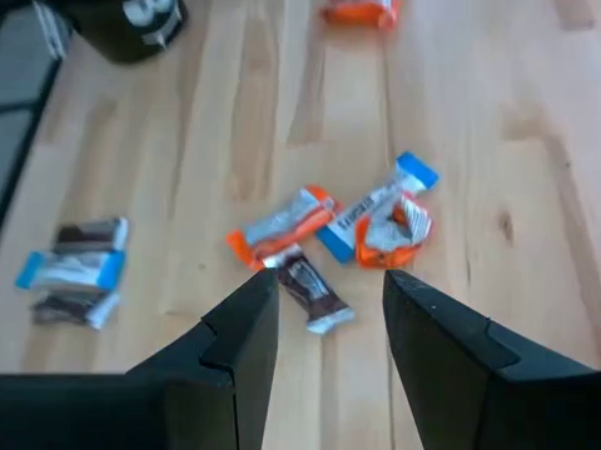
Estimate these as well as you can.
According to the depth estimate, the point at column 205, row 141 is 37 cm from the camera.
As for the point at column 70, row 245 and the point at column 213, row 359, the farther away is the point at column 70, row 245.
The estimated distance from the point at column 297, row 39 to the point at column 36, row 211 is 30 cm.
